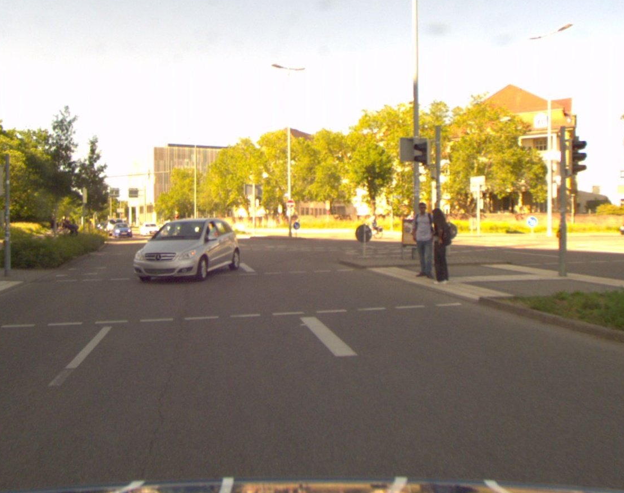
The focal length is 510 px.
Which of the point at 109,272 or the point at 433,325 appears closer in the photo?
the point at 433,325

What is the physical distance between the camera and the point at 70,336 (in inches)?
281

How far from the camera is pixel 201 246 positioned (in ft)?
41.8

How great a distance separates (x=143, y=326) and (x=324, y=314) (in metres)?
3.01

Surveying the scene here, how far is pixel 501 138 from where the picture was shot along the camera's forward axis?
71068 millimetres

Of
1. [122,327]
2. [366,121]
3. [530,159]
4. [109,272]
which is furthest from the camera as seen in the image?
[366,121]

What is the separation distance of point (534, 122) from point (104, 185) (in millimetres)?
61200

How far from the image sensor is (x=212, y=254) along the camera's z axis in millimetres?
13269

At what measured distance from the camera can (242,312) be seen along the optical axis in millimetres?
9006

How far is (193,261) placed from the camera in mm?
12202

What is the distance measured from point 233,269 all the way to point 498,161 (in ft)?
206

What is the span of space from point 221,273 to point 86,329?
7.73 metres

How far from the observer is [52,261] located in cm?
1574

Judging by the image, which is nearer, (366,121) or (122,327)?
(122,327)

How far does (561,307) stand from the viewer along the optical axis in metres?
9.09

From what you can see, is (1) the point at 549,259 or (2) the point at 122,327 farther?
(1) the point at 549,259

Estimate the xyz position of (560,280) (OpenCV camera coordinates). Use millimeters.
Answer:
(5573, 750, 13156)

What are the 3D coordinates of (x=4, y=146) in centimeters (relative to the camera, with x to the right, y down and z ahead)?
(-2358, -754, 3517)

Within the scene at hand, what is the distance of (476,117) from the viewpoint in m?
72.6

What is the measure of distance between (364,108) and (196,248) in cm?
7210

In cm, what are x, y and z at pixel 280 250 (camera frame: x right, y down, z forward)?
(-176, 17, 2466)

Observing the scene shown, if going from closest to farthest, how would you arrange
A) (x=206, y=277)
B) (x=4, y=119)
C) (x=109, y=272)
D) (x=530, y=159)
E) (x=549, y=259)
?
(x=206, y=277) → (x=109, y=272) → (x=549, y=259) → (x=4, y=119) → (x=530, y=159)

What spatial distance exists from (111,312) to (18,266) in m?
8.73
